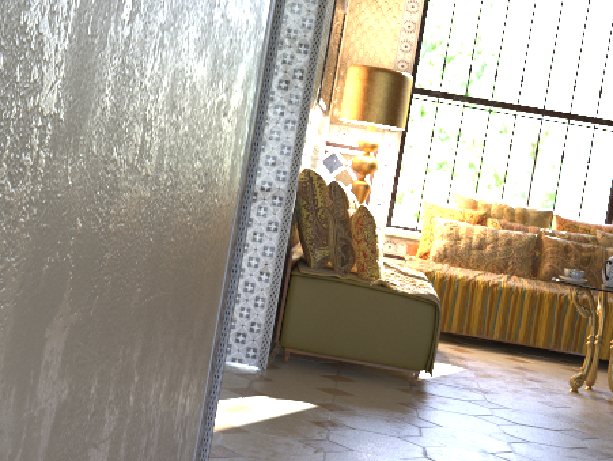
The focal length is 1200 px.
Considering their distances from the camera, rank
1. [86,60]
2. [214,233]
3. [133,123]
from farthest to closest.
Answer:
[214,233], [133,123], [86,60]

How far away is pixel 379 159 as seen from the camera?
14199 millimetres

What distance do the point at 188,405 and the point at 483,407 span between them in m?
4.72

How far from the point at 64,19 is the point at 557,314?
36.7 feet

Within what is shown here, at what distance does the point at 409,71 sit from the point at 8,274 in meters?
12.3

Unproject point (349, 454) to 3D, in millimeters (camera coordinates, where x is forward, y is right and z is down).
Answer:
(6994, 252, 1292)

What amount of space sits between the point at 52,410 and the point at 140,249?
0.78m

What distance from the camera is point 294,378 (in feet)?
30.1

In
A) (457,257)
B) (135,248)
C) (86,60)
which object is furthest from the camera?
(457,257)

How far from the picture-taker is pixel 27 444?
7.97ft

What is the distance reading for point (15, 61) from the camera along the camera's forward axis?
191 cm

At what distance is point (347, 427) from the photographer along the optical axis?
25.4ft

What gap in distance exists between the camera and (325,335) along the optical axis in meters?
9.67

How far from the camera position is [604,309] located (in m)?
11.1

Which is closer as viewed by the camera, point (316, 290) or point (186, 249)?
point (186, 249)

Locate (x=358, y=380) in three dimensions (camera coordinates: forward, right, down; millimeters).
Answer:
(9613, 412, 1186)

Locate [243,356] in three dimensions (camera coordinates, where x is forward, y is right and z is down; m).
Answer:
(9.34, -0.48, 0.97)

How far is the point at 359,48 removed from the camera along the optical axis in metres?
14.2

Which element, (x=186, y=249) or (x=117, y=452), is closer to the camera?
(x=117, y=452)

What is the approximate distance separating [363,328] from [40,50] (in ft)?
25.4

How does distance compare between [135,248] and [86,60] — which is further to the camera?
[135,248]

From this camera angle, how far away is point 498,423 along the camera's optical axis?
875 cm

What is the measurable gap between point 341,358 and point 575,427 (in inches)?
75.6
